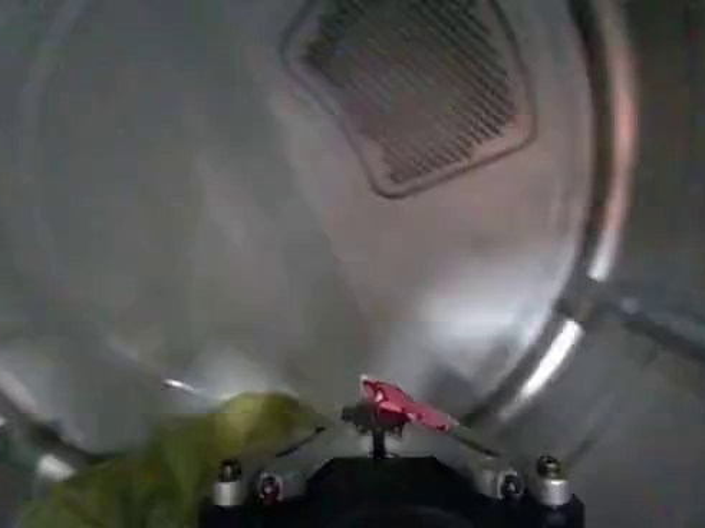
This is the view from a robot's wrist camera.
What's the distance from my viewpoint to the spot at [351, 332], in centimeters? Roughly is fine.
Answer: I'd say 40cm.
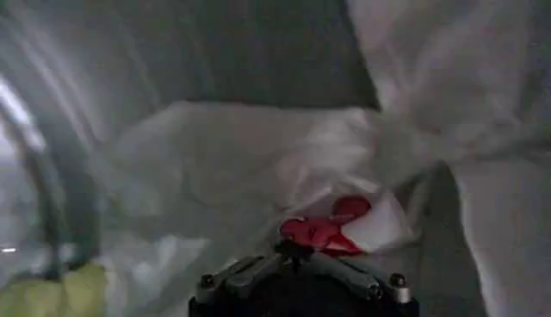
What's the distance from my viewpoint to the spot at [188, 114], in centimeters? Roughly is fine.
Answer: I'd say 27cm.
